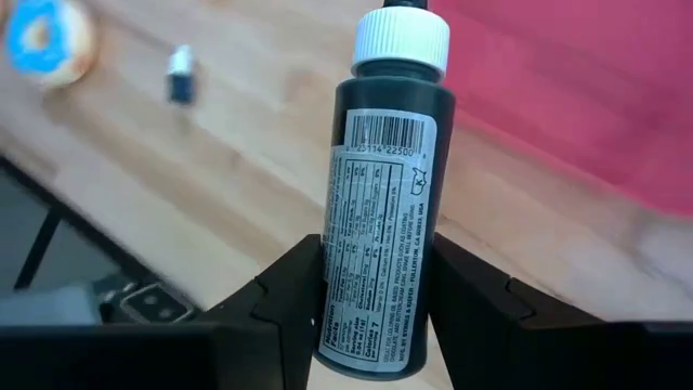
[request] How far are the spot at pixel (x=173, y=22) and the dark bottle located at (x=386, y=206) from each other?
[reply] 33 centimeters.
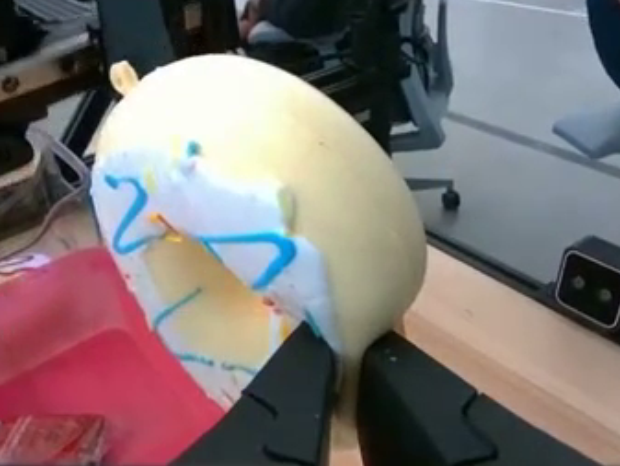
[request] How far are the spot at pixel (x=144, y=341) and the spot at pixel (x=118, y=301) from each other?
[reply] 4 centimeters.
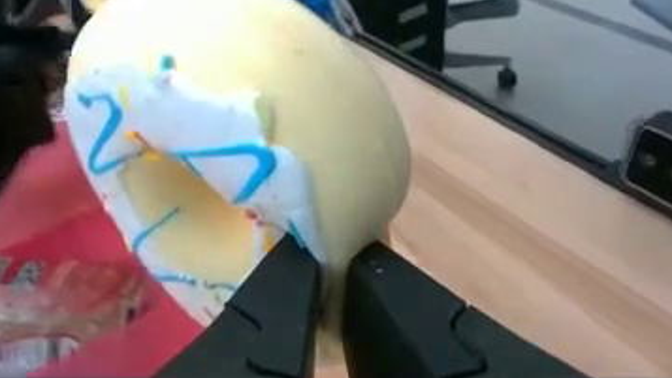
[request] How far are the spot at pixel (x=505, y=196) and the spot at pixel (x=317, y=46) from each other?
[reply] 34 centimeters.
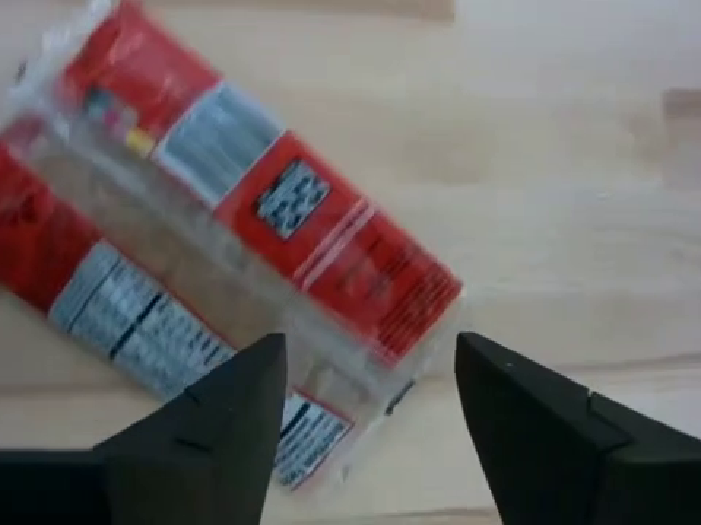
[request] How far are the spot at pixel (x=364, y=126) and the packet located at (x=184, y=250) from each other?
[reply] 8 centimeters.
